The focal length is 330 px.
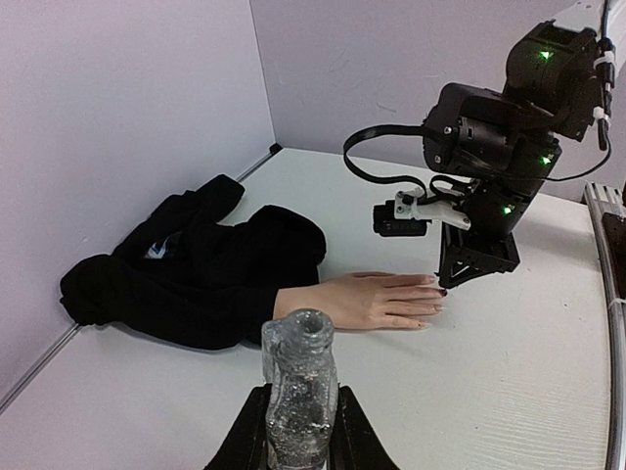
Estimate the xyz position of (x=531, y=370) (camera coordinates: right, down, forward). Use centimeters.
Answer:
(25.4, 15.9, 28.9)

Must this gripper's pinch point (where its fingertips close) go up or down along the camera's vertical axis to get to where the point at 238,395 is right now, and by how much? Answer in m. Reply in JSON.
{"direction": "down", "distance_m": 0.133}

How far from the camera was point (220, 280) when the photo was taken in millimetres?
412

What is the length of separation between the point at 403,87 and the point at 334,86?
15.6 cm

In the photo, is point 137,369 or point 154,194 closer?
point 137,369

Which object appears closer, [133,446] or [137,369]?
[133,446]

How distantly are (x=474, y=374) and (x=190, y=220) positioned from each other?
1.489ft

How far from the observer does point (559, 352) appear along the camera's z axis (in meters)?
0.293

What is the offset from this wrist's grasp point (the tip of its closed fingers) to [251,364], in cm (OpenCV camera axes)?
(-6.2, 10.7, 27.0)

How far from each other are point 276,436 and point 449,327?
0.352 metres

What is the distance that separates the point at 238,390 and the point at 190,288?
0.145 m

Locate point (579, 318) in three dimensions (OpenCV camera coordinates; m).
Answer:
(0.356, 0.117, 0.318)

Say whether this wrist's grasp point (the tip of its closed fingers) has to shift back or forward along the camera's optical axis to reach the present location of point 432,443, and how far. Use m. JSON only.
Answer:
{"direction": "forward", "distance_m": 0.165}

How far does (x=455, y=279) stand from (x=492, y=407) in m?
0.148

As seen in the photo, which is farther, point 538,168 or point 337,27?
point 337,27

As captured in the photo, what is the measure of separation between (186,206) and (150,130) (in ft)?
0.498

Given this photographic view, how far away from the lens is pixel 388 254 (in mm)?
474

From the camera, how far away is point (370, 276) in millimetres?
413

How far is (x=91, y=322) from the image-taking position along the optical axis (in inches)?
16.14

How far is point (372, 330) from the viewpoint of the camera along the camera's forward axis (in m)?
0.377

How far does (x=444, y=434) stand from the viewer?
263 mm

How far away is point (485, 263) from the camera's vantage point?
0.278 meters

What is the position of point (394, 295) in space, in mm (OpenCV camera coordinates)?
(107, 79, 382)

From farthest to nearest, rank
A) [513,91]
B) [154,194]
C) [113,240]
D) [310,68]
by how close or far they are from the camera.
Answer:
[310,68], [154,194], [113,240], [513,91]

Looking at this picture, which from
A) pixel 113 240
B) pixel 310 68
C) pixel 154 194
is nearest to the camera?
pixel 113 240

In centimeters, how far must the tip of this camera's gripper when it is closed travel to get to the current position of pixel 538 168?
25.2

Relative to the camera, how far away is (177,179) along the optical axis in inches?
24.07
